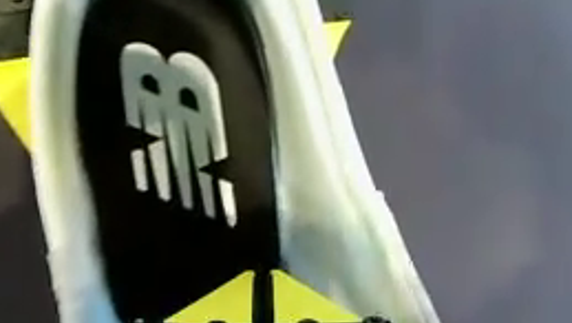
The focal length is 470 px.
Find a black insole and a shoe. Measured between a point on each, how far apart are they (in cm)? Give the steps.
Black insole: at (173, 96), depth: about 12.0 cm
Shoe: at (197, 155), depth: about 12.0 cm
Offset across the image: about 1.7 cm
Depth offset = 12.0 - 12.0 = 0.0 cm
Straight-line distance = sqrt(offset across the image^2 + depth offset^2) = sqrt(1.7^2 + 0.0^2) = 1.7 cm
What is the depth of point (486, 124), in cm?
22.7
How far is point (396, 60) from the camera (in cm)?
21.5
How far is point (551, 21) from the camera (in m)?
0.256
